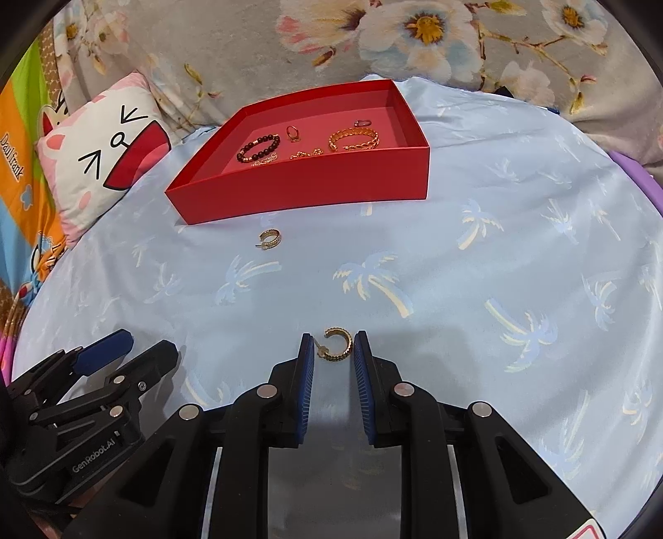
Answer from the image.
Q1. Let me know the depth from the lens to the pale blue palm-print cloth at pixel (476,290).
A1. About 13.4 cm

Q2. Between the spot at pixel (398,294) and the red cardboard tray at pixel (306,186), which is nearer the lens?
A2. The spot at pixel (398,294)

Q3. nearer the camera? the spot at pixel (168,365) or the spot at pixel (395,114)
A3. The spot at pixel (168,365)

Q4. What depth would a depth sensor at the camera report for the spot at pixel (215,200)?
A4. About 21.0 cm

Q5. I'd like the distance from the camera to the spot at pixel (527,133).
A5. About 22.9 cm

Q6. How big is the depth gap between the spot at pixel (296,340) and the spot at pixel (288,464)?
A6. About 4.2 cm

